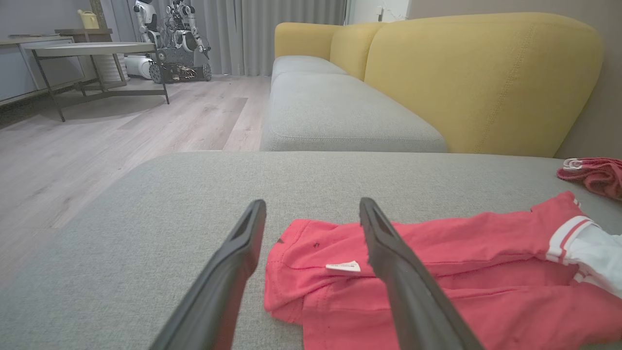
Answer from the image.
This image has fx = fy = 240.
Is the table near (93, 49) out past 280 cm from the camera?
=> Nope.
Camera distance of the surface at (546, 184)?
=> 39.6 cm.
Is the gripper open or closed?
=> It's open.
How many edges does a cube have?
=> A cube has twelve edges.
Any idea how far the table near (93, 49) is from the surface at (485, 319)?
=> 220.6 cm.
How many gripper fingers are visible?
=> Two.
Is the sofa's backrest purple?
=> No, it's yellow.
